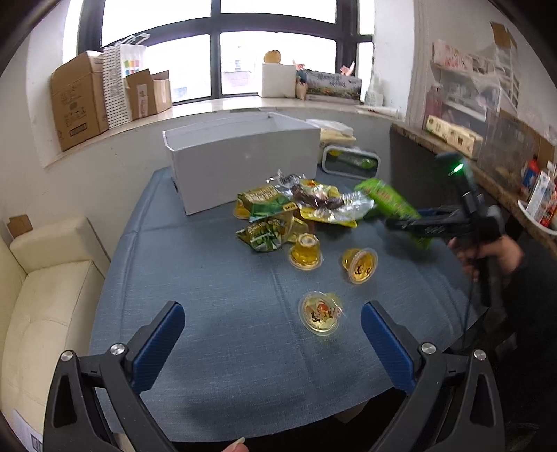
Question: How far is pixel (332,305) from where the picture was taken? I need it in centimetres.
Answer: 18.7 centimetres from the camera.

Question: Looking at this photo, what's the depth of pixel (184,77)? I need it in centimetres.
Answer: It's about 81.5 centimetres away.

Question: Tell me the distance from the viewpoint to pixel (218,337). I need it in centimetres.
Answer: Pixel (218,337) sits about 19.9 centimetres away.

Question: What distance is pixel (362,209) from the camera at? I need it in centimetres.
Answer: It's 28.8 centimetres away.

Question: Find the distance between pixel (173,281) and the camera. I need it in centimetres.
Answer: Looks like 24.8 centimetres.

Question: What depth does the camera see pixel (192,272) at? I need it in centimetres.
Answer: Around 26.1 centimetres.

Question: How far apart, point to point, are pixel (192,272) and pixel (184,77)? I need it in centimetres.
Answer: I get 112.7 centimetres.

